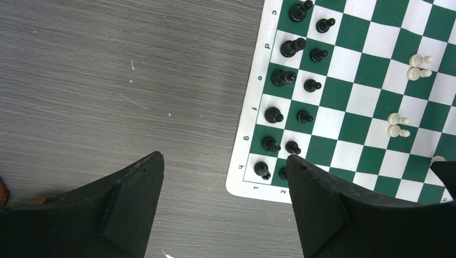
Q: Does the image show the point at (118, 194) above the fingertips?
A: Nope
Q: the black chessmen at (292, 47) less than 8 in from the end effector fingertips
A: Yep
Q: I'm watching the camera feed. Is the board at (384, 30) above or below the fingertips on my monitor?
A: Above
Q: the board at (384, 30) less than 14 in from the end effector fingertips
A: Yep
